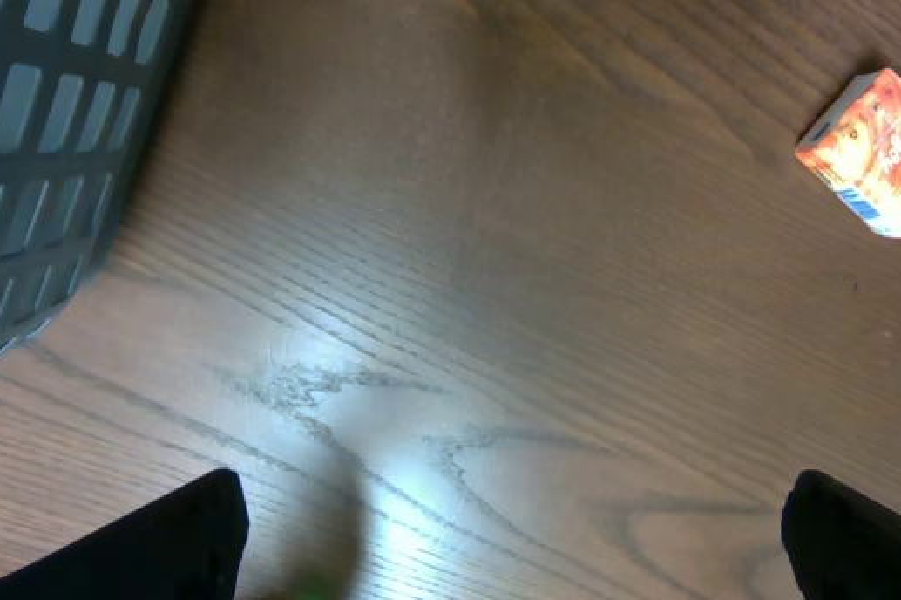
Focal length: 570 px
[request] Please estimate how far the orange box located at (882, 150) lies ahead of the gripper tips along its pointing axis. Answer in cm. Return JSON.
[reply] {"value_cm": 21.3}
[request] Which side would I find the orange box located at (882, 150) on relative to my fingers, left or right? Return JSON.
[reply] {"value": "right"}
